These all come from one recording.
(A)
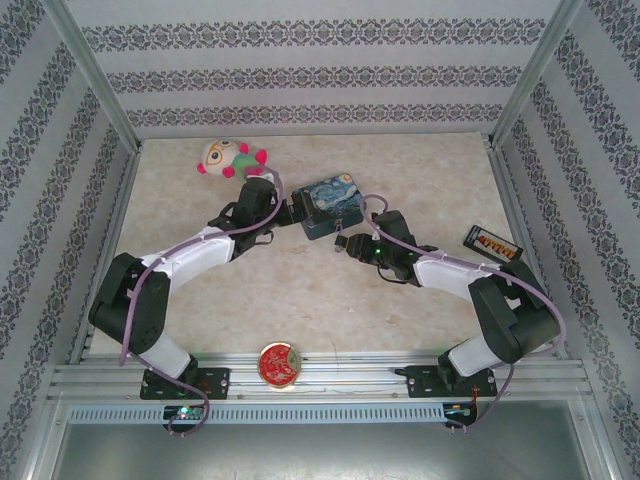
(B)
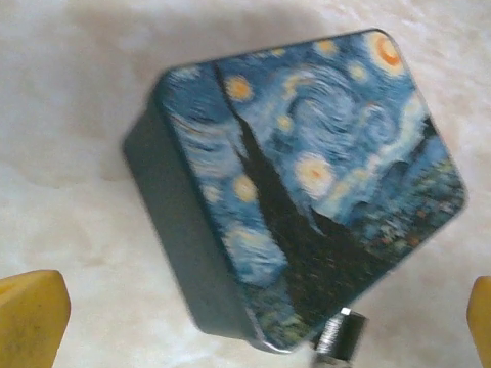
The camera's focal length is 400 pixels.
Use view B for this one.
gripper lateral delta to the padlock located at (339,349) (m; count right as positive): 0.04
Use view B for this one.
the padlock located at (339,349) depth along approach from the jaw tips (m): 0.10
